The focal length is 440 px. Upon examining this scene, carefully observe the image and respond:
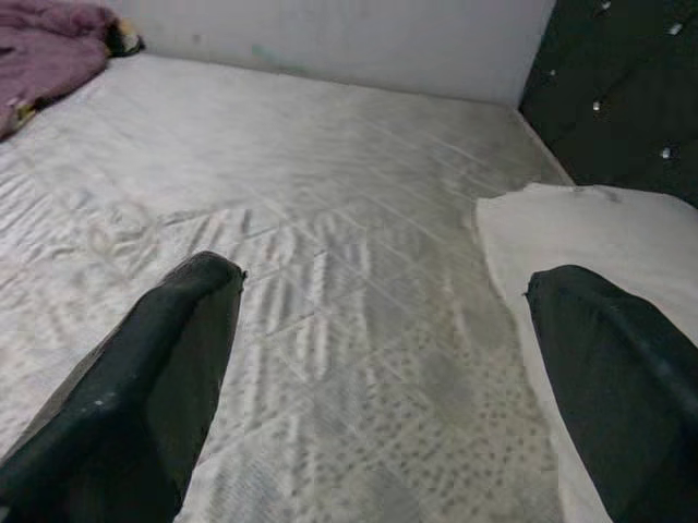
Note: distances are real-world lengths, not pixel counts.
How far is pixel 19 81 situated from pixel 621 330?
1280mm

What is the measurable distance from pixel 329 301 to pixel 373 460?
9.15 inches

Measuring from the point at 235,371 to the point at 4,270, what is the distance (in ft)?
1.17

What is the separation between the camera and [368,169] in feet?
3.13

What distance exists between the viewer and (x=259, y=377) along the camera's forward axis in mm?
519

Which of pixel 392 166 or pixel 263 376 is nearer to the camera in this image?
pixel 263 376

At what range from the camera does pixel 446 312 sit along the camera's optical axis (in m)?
0.65

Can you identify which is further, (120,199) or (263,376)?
(120,199)

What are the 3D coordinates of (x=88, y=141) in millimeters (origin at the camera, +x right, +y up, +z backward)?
(-530, 235, -893)

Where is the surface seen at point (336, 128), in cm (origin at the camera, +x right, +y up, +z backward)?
(-3.5, 32.2, -110.6)

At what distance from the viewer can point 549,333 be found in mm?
95

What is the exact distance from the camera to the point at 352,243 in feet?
2.44

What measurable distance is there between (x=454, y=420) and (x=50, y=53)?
130.1 centimetres

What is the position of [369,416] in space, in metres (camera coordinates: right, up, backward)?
(0.021, -0.181, -0.501)

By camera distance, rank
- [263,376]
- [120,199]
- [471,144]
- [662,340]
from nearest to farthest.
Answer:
1. [662,340]
2. [263,376]
3. [120,199]
4. [471,144]

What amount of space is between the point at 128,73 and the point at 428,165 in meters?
0.85

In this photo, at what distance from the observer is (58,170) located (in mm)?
797

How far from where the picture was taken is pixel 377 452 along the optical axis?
469 mm

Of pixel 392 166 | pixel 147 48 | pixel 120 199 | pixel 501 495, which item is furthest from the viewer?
pixel 147 48

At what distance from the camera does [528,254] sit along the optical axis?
2.119ft

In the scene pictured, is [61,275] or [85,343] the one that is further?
[61,275]

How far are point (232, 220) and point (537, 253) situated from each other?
1.587 ft

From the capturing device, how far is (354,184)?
2.946 ft
